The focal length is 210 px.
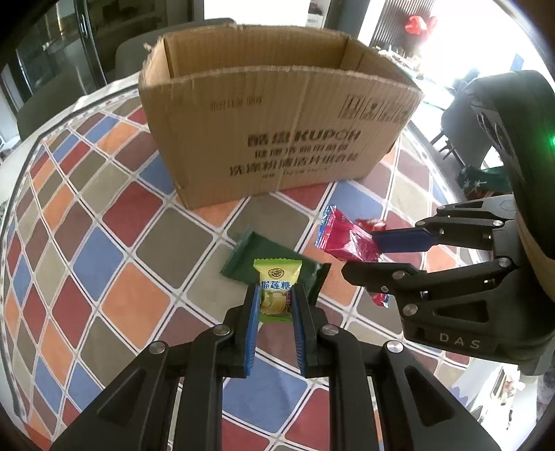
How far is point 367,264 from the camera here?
0.419 ft

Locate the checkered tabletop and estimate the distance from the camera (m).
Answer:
(114, 305), 0.168 m

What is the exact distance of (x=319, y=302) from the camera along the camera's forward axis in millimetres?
196

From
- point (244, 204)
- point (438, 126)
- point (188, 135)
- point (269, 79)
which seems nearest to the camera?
point (269, 79)

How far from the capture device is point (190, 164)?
152mm

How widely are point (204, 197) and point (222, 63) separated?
16.4 centimetres

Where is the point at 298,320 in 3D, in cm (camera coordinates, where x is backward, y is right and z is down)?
(-9.0, 1.1, 3.8)

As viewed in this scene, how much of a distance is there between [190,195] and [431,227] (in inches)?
8.08

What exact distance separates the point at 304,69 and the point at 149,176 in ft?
0.729

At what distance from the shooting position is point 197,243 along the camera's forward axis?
0.206 m

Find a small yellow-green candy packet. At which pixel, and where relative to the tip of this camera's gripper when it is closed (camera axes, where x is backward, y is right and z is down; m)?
(276, 283), offset (0.007, 0.001, -0.007)

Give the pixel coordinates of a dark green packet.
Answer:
(257, 258)

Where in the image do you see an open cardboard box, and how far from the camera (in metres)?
[278,139], 0.154 metres

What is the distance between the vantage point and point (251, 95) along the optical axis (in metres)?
0.109

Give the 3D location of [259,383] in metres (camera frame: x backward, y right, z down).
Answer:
(-0.160, -0.014, 0.134)

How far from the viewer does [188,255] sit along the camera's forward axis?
0.654 feet

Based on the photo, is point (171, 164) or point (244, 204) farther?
point (244, 204)

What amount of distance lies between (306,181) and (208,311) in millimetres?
168

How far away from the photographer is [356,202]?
0.246 metres

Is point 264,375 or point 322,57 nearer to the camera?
point 264,375

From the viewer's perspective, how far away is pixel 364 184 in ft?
0.850
